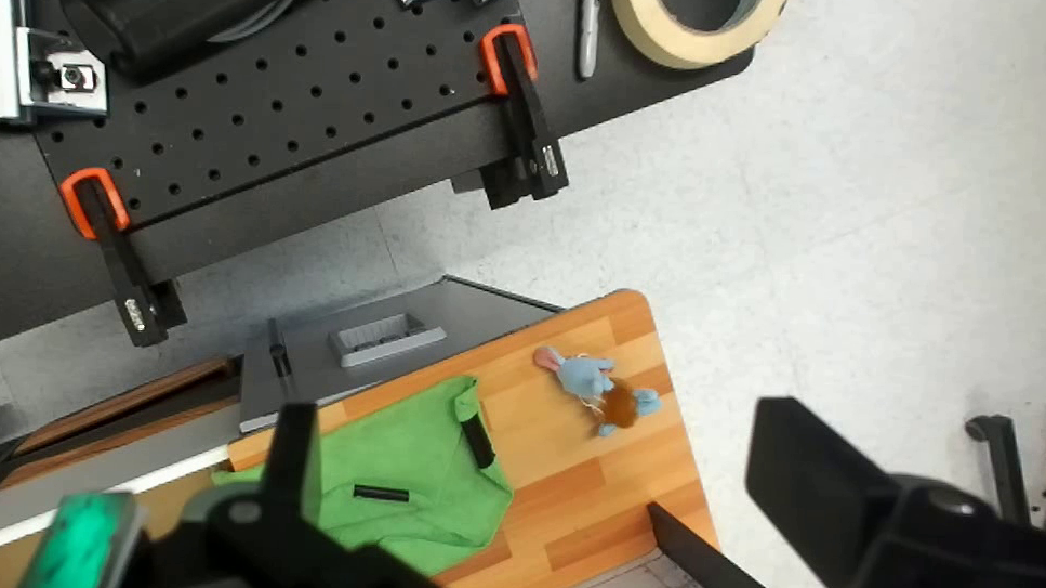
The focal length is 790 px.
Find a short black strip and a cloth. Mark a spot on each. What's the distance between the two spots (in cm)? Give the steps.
Short black strip: pixel (387, 494), depth ≈ 68.2 cm
Cloth: pixel (401, 451), depth ≈ 68.6 cm
Difference across the image ≈ 3.9 cm
Depth difference = 68.6 - 68.2 = 0.4 cm
Straight-line distance = √(difference across the image² + depth difference²) = √(3.9² + 0.4²) = 3.9 cm
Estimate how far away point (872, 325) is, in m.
1.392
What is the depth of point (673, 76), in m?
0.546
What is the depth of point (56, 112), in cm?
47.7
